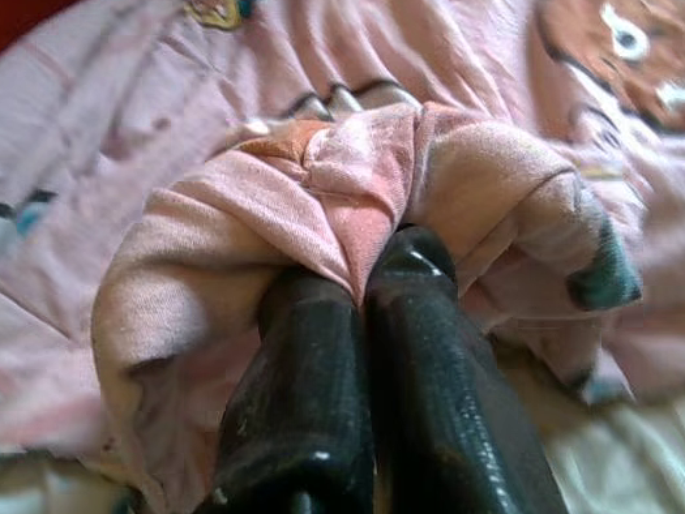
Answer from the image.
- Farther one, the spot at 41,334 or the pink cartoon-print blanket @ 364,174?
- The spot at 41,334
- Please compute the straight-line distance between the pink cartoon-print blanket @ 364,174 and the spot at 46,355.
- 28.4cm
- Is the spot at 46,355 more than 10cm from where the picture was taken? Write 1 for yes and 0 for no.
- 1
- In this image, which is closer: the spot at 221,80 or the spot at 221,313?
- The spot at 221,313
- Going by depth from the camera, is the spot at 231,309 the nearer one relative to the spot at 658,114? Write 1 for yes and 0 for no.
- 1
